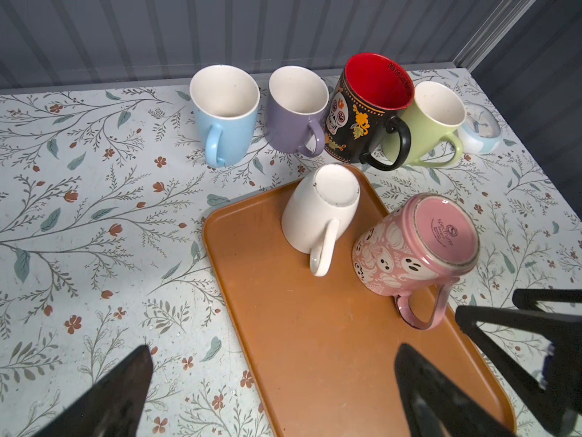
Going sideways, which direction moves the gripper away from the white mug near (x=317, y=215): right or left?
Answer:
Left.
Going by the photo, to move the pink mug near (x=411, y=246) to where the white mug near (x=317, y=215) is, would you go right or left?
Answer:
Left.
